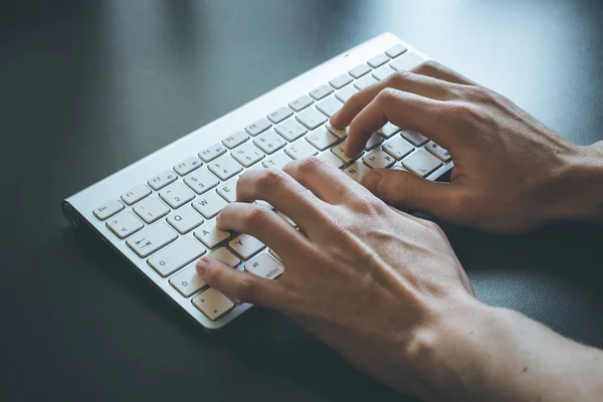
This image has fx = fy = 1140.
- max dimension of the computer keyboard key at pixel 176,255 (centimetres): 2.6
